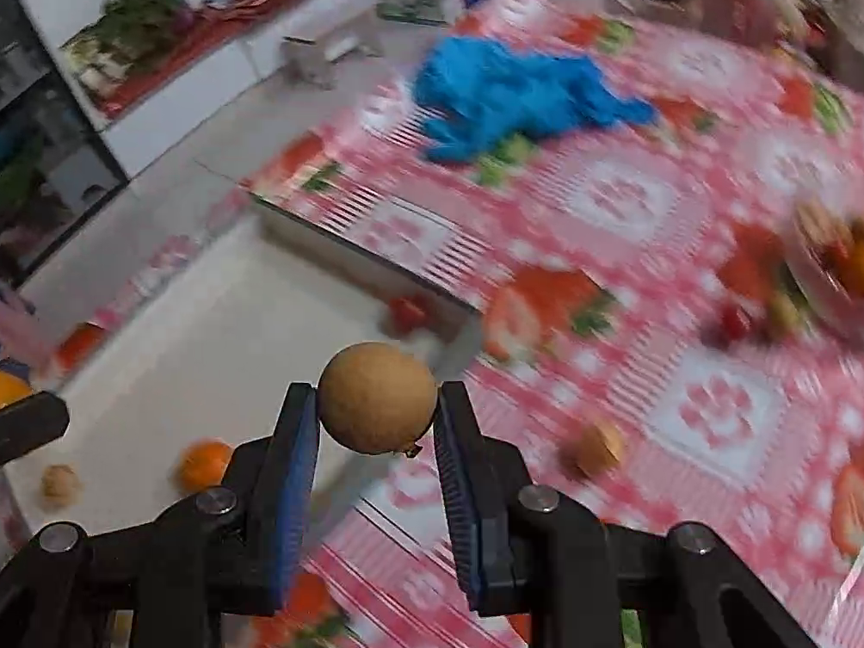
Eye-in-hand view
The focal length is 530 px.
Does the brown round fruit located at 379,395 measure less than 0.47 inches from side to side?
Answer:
No.
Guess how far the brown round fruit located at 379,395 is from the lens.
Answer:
Roughly 4.3 inches.
